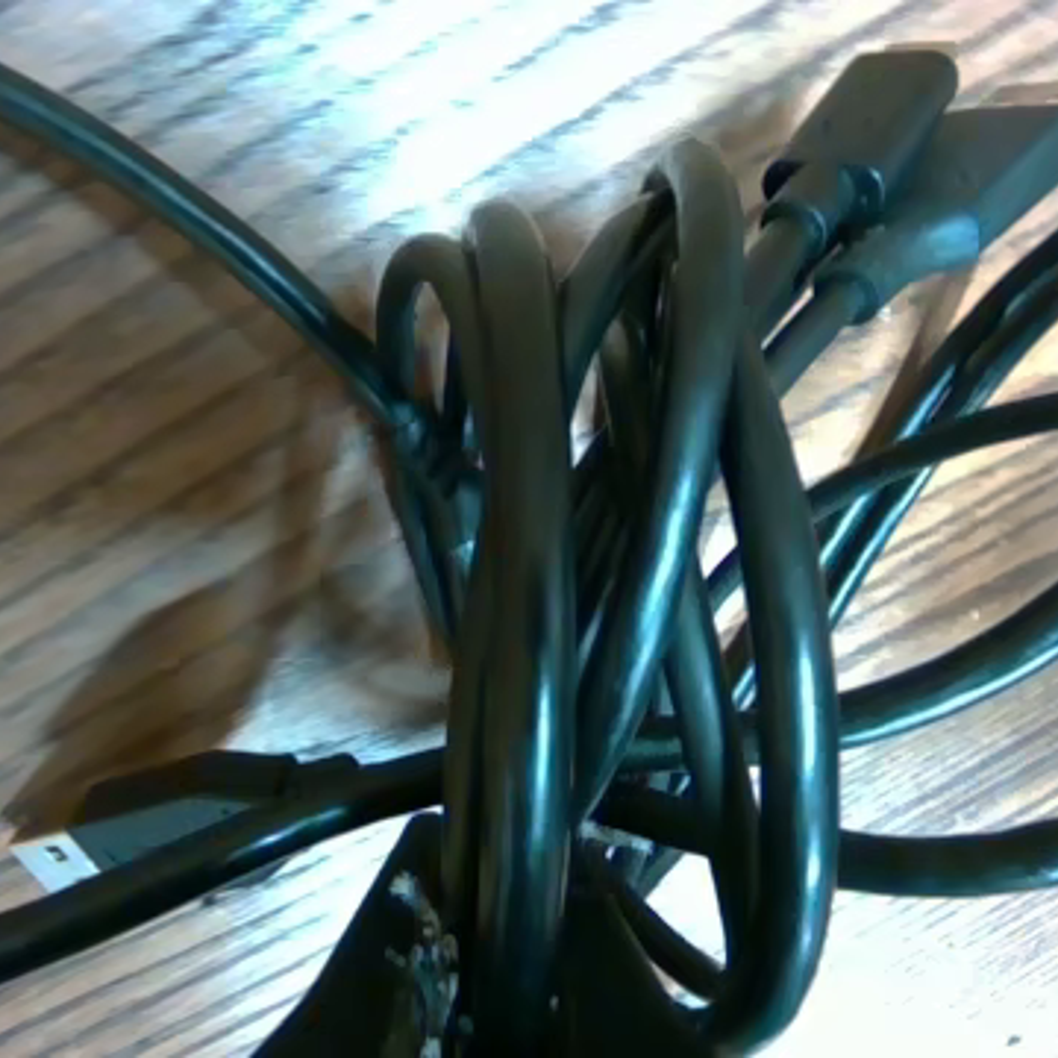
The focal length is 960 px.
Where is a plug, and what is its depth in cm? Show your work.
Pixel: (994, 163)
Endpoints: (926, 149), (1002, 231)
Apparent size = sqrt((1002 - 926)**2 + (231 - 149)**2) = 112 px
Actual size ~ 1.3 cm
Distance = focal length * actual size / apparent size = 960 * 1.3 / 112 = 11.1 cm
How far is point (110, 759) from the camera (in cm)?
12.4
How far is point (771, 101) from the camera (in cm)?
12.2
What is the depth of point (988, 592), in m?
0.159
